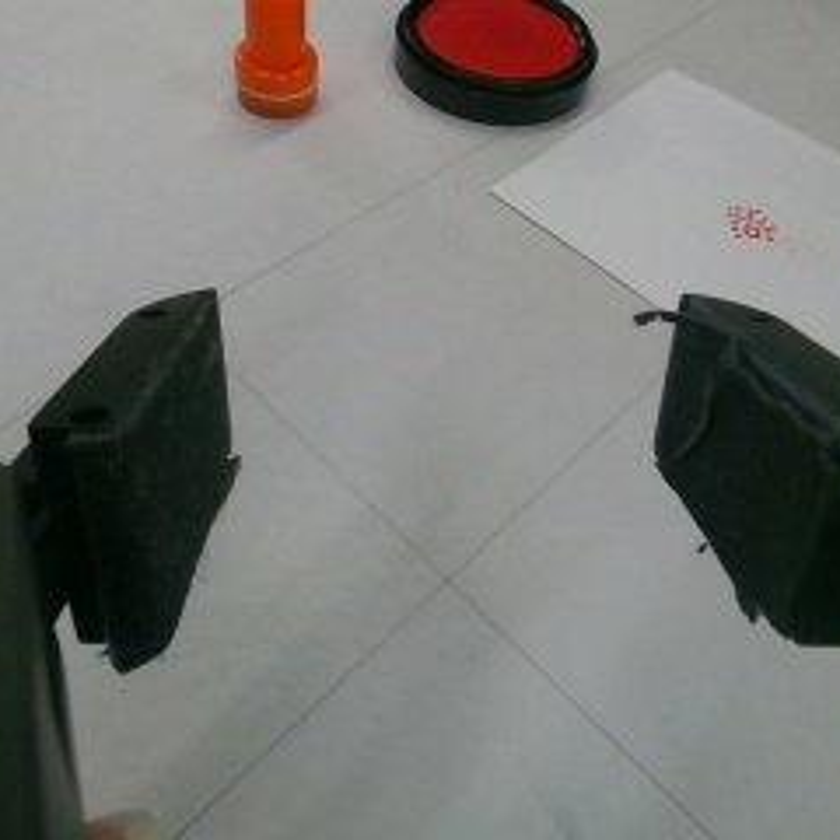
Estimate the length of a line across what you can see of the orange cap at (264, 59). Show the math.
True size: about 2.4 cm
Edges: (236, 59), (316, 59)
Apparent size = 316 - 236 = 80 px
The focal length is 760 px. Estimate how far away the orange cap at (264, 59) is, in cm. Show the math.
Depth = focal length * true size / apparent size = 760 * 2.4 / 80 = 22.8 cm
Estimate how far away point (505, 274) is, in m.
0.21
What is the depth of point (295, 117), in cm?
23.8
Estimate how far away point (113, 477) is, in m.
0.08
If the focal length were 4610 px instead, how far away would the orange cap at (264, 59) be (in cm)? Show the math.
Depth = focal length * true size / apparent size = 4610 * 2.4 / 80 = 138.3 cm
